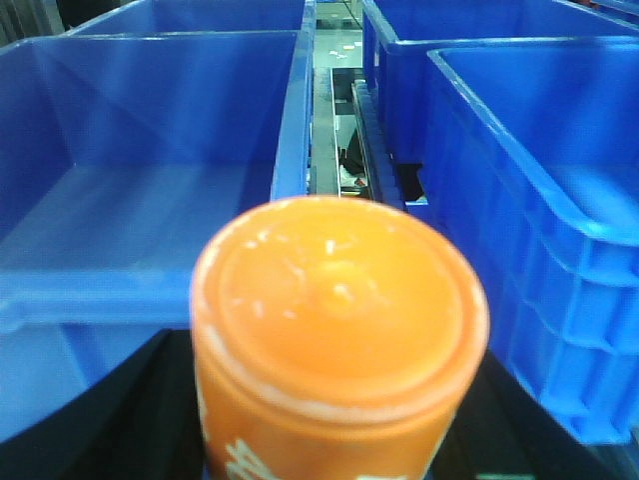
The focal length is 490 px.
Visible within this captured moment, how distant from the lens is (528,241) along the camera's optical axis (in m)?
0.300

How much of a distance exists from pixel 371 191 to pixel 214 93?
0.743ft

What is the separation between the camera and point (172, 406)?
0.277ft

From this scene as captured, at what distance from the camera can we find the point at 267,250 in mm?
86

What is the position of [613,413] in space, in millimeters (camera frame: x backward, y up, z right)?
(-301, -116, 184)

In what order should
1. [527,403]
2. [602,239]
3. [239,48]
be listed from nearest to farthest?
[527,403] → [602,239] → [239,48]

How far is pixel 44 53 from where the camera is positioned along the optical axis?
0.570 metres

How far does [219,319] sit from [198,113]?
0.570m

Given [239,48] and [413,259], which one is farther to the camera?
[239,48]

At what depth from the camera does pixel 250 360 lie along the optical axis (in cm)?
7.3

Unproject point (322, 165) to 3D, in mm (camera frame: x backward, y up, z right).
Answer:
(-606, 65, 20)

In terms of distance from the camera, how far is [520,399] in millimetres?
83

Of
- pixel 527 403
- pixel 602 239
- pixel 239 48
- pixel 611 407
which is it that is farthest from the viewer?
pixel 239 48

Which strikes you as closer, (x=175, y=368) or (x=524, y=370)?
(x=175, y=368)

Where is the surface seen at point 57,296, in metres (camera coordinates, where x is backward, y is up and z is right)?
(-0.198, -0.030, -0.098)

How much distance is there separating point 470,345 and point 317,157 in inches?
22.02

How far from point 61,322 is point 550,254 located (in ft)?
0.795

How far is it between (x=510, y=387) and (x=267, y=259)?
47mm

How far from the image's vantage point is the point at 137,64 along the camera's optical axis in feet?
1.920

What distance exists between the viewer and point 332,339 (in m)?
0.075

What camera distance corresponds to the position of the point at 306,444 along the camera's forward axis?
73mm

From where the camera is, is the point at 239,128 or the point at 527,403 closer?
the point at 527,403

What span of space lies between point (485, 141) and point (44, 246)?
431mm
